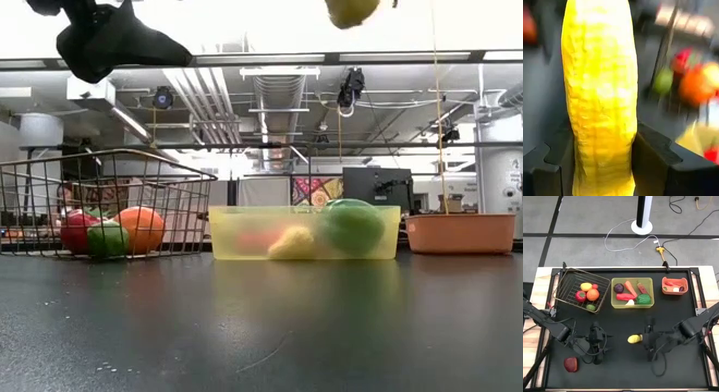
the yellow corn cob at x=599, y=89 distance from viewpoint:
7.8 centimeters
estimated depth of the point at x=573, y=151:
8.5 centimeters
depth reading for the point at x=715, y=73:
51.3 centimeters
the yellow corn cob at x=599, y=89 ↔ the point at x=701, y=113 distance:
46.4 centimeters
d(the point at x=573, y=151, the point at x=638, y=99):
35.9 centimeters
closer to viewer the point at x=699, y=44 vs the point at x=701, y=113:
The point at x=701, y=113
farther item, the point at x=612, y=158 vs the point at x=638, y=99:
The point at x=638, y=99
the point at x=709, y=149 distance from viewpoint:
40.8 centimeters
